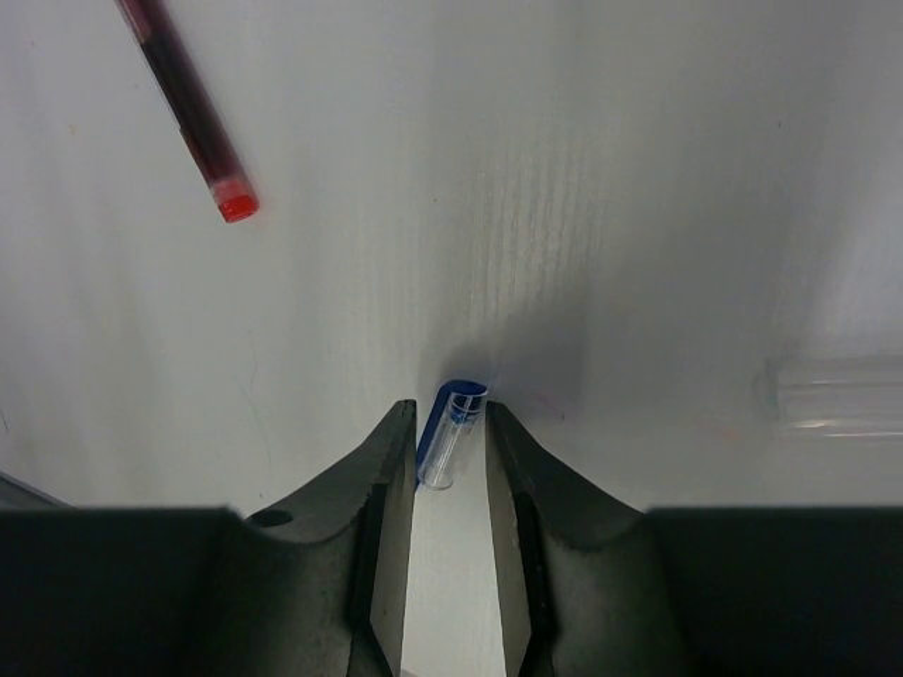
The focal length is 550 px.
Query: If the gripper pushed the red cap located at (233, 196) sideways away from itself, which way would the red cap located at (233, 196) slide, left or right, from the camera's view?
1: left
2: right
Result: 1
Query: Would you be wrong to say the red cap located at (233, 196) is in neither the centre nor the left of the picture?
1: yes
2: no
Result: 1
